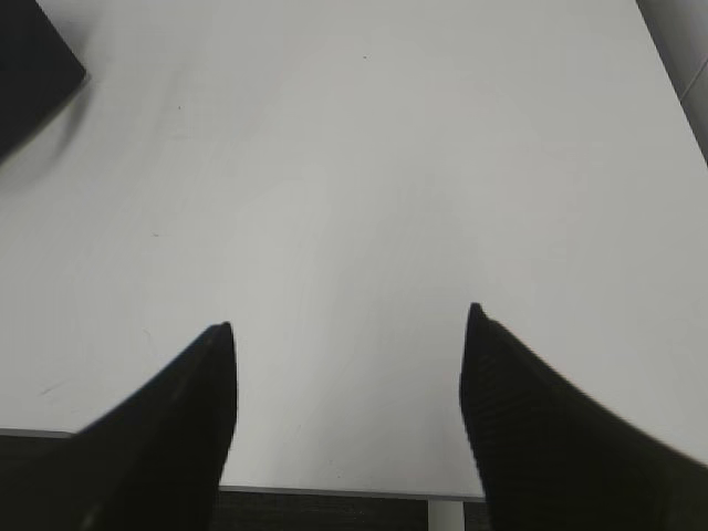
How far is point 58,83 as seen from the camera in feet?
1.519

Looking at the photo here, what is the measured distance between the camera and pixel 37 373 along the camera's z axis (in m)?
0.341

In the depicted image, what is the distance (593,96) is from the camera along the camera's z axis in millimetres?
500

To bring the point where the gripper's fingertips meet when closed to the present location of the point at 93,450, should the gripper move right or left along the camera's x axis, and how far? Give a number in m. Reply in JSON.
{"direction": "left", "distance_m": 0.034}

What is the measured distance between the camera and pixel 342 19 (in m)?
0.555

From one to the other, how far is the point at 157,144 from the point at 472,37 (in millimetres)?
321

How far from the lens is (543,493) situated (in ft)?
0.263

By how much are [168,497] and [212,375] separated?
24 millimetres

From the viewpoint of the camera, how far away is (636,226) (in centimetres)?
41.8

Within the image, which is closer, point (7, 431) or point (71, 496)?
point (71, 496)

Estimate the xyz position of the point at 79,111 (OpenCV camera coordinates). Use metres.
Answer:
(-0.239, -0.115, 0.471)

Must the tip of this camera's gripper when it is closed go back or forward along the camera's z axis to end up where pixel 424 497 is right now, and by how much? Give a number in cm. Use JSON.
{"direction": "forward", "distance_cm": 19.0}

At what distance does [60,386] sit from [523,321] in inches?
11.81

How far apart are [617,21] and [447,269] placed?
36.6 cm

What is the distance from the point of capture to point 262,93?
490mm

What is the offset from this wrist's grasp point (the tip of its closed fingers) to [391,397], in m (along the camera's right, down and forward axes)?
(0.023, 0.070, 0.218)

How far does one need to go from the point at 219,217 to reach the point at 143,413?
341mm

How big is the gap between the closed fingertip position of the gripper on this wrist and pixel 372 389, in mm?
230

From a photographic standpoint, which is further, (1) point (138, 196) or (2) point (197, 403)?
(1) point (138, 196)

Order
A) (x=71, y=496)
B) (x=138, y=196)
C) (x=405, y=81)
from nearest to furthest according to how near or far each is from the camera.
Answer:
(x=71, y=496) < (x=138, y=196) < (x=405, y=81)

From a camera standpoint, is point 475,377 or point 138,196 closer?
point 475,377

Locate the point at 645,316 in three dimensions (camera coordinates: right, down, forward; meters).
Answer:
(0.198, 0.049, 0.375)

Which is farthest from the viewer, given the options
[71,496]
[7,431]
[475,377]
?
[7,431]

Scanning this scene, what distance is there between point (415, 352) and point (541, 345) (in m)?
0.084

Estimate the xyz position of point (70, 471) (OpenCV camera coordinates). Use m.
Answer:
(-0.036, 0.028, 0.068)

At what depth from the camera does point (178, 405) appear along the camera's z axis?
0.085 metres

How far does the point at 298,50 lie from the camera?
526 millimetres
